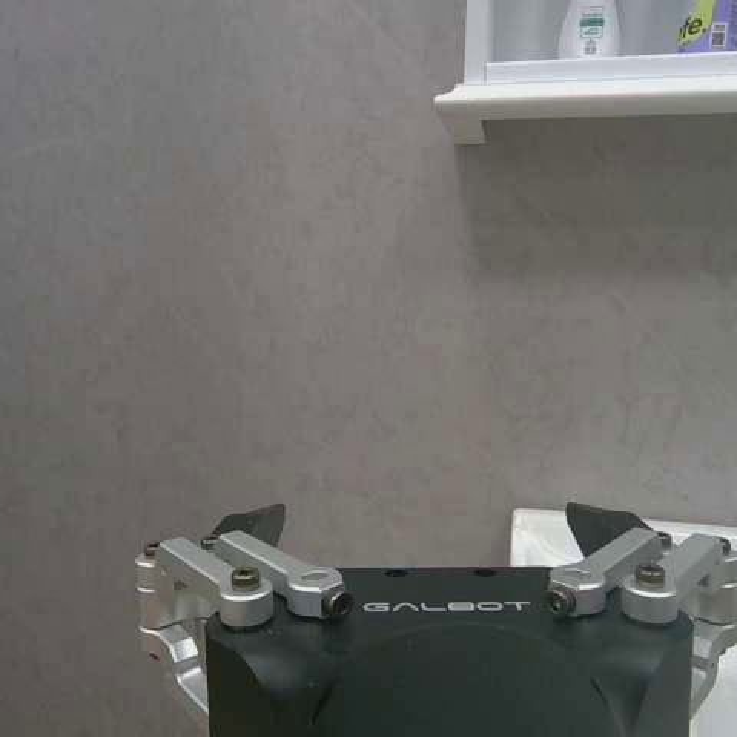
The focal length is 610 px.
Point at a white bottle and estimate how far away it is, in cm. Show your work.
Position in the image: (593, 29)
Edge pixels: (562, 29), (619, 29)
Span in the image = 619 - 562 = 57 px
Physical span ~ 4.4 cm
Distance from the camera = focal length * physical span / span in the image = 610 * 4.4 / 57 = 47.1 cm
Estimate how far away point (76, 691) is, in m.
0.802
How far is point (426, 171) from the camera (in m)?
0.582
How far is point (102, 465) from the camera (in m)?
0.726
